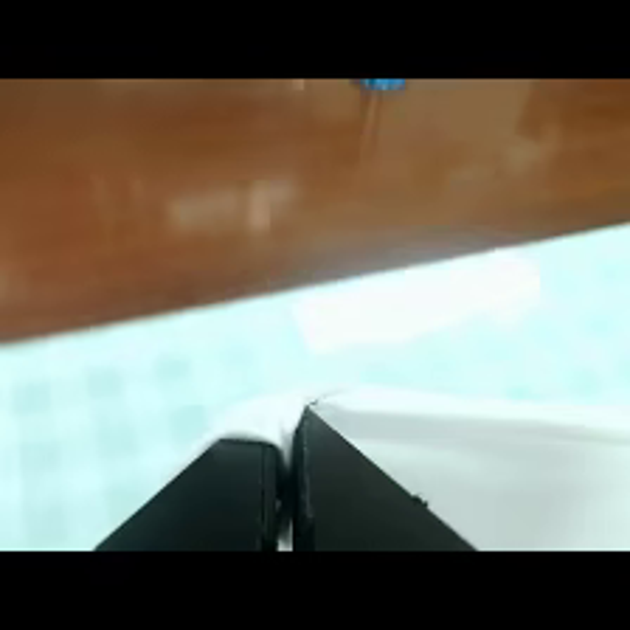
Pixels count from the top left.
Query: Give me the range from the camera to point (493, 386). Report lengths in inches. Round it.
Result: 30
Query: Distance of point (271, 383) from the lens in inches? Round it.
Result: 30
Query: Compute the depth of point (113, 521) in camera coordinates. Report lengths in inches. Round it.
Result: 25
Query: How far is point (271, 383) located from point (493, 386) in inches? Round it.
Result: 10
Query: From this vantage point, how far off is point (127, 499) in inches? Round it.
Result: 26
